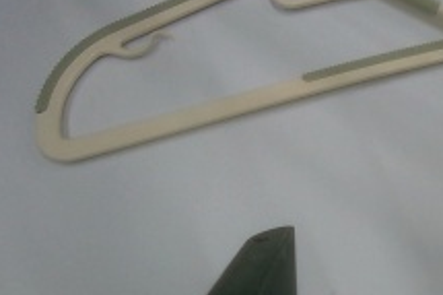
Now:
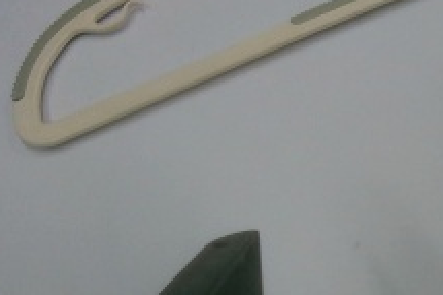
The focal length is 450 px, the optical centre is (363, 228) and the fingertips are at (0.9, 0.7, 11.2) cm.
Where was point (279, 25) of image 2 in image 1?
[291, 80]
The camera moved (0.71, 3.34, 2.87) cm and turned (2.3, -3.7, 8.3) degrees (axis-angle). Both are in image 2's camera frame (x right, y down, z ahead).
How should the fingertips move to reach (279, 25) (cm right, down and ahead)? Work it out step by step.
Same point in image 1: (291, 80)
Lens distortion: small
Without the rotation = (291, 80) rotated by (-2.3, 3.7, -8.3) degrees = (302, 111)
Shift in y = 111 - 25 = 86 px
Pixels from centre = 111 - 228 = -117 px
Depth = (focal length * move down - pixels from centre * move ahead) / shift = (450 * 3.34 - (-117) * 2.87) / 86 = (1503 - (-335.79)) / 86 = 1838.79 / 86 = 21.4 cm
Right of the camera = (x - centre x) * depth / focal length = (279 - 363) * 21.4 / 450 = -4.0 cm
Down from the camera = (y - centre y) * depth / focal length = (25 - 228) * 21.4 / 450 = -9.7 cm
Offset = (right, down, depth) - fingertips = (-4.0, -9.7, 21.4) - (0.9, 0.7, 11.2) = (-4.9, -10.4, 10.2) cm
Between the fingers? no
